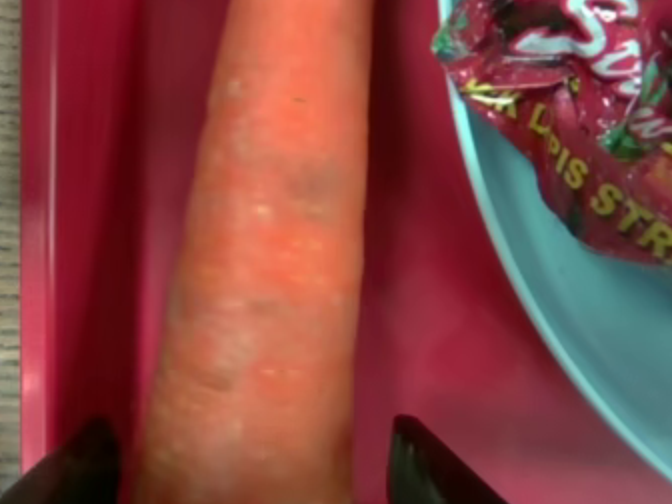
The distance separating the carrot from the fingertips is 1.9 cm.
